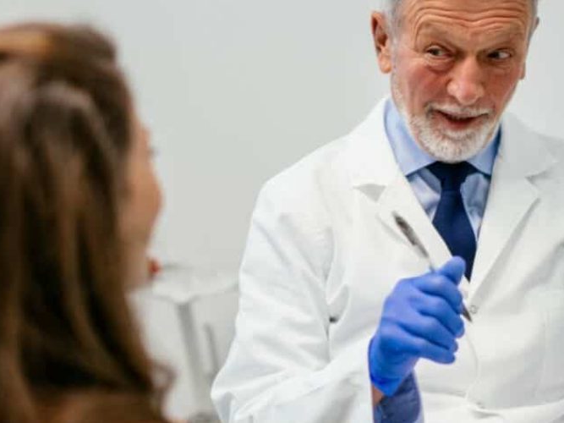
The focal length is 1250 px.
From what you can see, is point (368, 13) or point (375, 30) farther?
point (368, 13)

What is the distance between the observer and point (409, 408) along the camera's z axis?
1.51m

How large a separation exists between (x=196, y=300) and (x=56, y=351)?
1841mm

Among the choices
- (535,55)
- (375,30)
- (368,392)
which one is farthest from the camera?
(535,55)

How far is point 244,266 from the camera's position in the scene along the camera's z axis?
1.65 m

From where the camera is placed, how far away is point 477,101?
1.61 m

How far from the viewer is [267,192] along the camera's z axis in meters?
1.67

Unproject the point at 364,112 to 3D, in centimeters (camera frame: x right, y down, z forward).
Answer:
(17, -20, 251)

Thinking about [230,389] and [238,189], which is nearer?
[230,389]

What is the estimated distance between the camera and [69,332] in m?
0.76

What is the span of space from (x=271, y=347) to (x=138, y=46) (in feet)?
3.85

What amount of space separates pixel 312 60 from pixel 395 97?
33.1 inches

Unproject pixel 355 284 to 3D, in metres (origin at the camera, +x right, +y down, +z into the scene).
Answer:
(0.09, 0.09, 1.59)

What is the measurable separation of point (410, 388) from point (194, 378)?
114 centimetres

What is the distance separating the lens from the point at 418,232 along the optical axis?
1617mm

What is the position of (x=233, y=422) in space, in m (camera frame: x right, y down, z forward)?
(-0.06, 0.27, 1.58)

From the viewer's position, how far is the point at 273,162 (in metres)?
2.56

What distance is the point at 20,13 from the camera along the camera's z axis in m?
2.58

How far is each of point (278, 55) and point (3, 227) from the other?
1838mm

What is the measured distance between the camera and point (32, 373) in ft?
2.46

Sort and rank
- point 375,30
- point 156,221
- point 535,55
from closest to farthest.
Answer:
point 156,221 < point 375,30 < point 535,55

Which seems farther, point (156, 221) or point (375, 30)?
point (375, 30)

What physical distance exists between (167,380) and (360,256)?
0.80 metres
